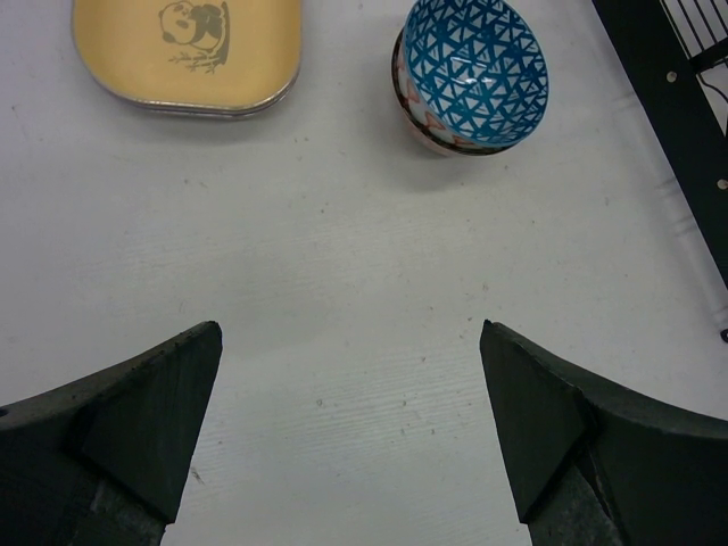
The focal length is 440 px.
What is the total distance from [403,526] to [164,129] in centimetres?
34.7

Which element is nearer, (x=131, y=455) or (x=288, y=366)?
(x=131, y=455)

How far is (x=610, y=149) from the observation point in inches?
15.88

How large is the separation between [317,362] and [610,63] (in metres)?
0.383

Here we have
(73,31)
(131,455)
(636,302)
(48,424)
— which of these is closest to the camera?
(48,424)

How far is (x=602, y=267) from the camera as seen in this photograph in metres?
0.390

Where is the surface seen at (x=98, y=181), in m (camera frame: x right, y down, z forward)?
(-0.194, -0.068, 0.313)

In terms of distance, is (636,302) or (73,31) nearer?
(73,31)

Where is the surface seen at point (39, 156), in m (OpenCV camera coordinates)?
(-0.232, -0.084, 0.307)

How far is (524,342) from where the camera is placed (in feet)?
0.398

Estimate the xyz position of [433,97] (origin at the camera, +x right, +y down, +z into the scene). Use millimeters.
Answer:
(49, -139, 342)

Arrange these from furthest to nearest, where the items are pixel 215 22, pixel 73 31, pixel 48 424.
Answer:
pixel 215 22 → pixel 73 31 → pixel 48 424

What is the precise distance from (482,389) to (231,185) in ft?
0.828

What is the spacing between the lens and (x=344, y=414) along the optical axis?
0.332 m

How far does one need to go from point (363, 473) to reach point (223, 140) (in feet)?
0.892

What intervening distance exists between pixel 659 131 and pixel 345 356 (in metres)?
0.329

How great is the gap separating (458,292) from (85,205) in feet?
0.933

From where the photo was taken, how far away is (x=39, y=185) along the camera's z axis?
1.000 ft

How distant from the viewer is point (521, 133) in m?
0.310

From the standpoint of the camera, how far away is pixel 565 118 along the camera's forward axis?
15.64 inches

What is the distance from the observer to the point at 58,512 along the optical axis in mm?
72

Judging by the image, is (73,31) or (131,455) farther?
(73,31)

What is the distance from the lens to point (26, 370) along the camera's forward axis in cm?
29.3
